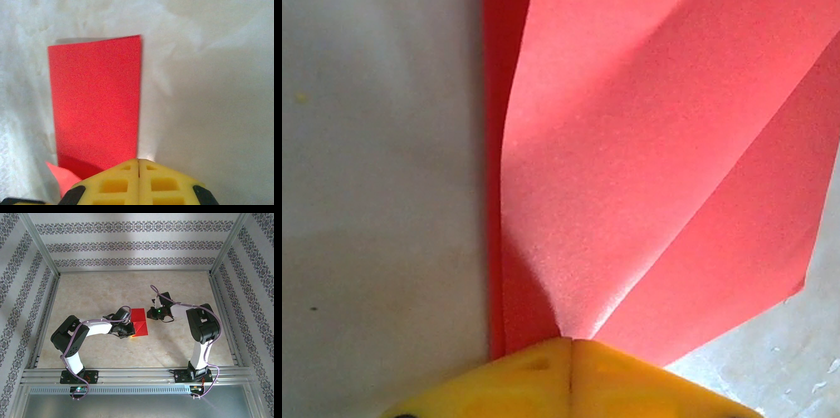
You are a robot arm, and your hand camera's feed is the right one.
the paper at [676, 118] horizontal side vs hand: Right
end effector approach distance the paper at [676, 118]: 11 mm
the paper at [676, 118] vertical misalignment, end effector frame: 45 mm up
